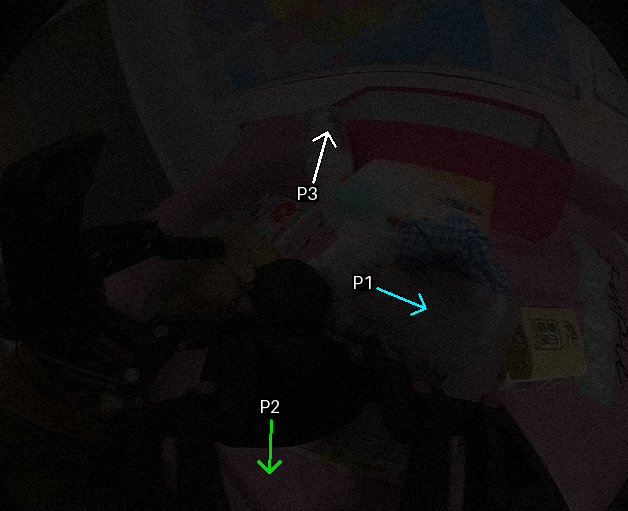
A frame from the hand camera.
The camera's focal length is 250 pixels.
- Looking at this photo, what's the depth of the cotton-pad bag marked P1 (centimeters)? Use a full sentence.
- The picture puts the cotton-pad bag marked P1 at a depth of 12.7 cm.
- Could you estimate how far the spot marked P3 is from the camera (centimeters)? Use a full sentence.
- The camera sees the spot marked P3 at a depth of 18.9 cm.
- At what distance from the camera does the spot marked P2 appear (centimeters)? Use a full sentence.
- In camera coordinates, the spot marked P2 has a depth of 9.4 cm.
